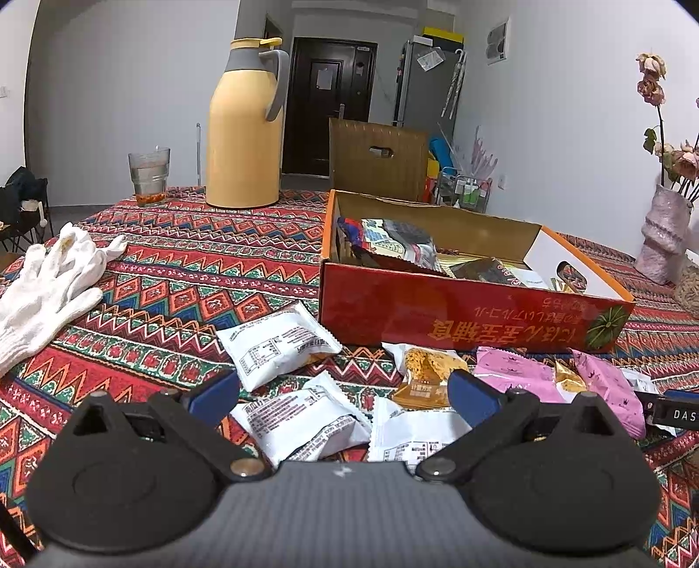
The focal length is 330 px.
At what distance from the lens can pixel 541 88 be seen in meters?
1.25

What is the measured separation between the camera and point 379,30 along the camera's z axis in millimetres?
3488

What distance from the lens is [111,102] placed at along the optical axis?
2081 mm

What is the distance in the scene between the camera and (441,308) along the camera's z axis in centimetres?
23.7

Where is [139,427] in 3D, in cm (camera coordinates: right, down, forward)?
(-6.2, 4.1, 7.8)

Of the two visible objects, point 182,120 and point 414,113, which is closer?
point 182,120

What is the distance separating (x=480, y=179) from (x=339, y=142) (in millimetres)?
1451

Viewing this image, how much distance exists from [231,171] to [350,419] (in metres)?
0.48

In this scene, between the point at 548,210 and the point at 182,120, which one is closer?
the point at 548,210

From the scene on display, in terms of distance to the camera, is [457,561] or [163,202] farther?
[163,202]

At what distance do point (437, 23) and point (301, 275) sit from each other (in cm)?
395.3

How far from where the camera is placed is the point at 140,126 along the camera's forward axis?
2250mm

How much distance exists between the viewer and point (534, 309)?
23.8 cm

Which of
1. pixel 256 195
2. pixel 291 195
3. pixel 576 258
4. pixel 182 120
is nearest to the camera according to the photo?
pixel 576 258

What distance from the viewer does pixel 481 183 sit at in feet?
6.49

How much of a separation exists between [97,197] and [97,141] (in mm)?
596

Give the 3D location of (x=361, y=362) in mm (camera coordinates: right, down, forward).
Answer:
(13, 53, 242)

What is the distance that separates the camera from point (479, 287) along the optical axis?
226 millimetres

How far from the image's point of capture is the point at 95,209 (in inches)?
102.51

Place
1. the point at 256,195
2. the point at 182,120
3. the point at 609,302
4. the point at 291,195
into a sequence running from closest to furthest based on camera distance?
the point at 609,302
the point at 256,195
the point at 291,195
the point at 182,120

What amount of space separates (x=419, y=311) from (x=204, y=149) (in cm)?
279.6

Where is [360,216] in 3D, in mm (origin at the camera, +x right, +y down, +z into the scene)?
(21, -101, 432)

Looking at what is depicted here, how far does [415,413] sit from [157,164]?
59.4 centimetres
